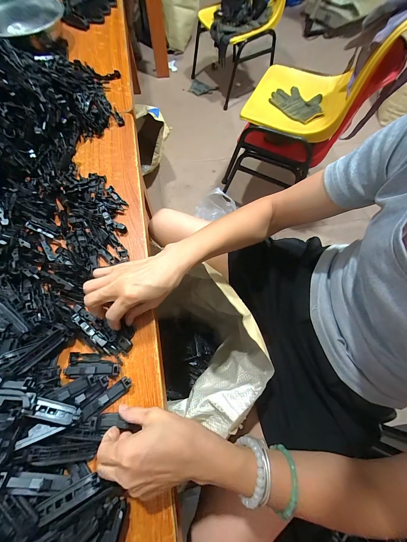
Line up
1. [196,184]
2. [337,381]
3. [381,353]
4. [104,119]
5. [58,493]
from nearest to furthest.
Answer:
[58,493], [381,353], [337,381], [104,119], [196,184]

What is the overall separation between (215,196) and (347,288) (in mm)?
764

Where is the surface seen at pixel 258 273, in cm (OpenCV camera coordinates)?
(11.0, 0.6, 45.3)

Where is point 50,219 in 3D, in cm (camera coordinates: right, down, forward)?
(-25.4, -8.6, 37.7)

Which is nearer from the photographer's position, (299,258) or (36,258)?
(36,258)

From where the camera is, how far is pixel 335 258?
0.399m

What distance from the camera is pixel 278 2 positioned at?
4.345 feet

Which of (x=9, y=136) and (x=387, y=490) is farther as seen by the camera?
(x=9, y=136)

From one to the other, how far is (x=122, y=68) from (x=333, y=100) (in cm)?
74.5

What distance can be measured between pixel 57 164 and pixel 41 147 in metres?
0.031

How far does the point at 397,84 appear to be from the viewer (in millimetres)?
721

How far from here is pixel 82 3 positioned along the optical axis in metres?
0.600

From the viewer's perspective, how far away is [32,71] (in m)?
0.406

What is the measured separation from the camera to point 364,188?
0.871 feet

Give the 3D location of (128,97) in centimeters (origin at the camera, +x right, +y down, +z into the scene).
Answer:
(-16.8, -38.7, 50.7)

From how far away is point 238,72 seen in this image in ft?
5.131

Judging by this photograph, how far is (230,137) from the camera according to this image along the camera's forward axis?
138.7cm

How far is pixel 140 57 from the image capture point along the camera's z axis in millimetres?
1666

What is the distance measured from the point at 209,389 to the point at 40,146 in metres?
0.535

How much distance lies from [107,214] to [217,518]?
47.8 centimetres

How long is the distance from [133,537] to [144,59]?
2.373 metres

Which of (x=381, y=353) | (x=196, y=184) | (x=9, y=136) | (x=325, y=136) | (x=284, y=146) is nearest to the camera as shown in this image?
(x=381, y=353)

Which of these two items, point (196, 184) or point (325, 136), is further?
point (196, 184)
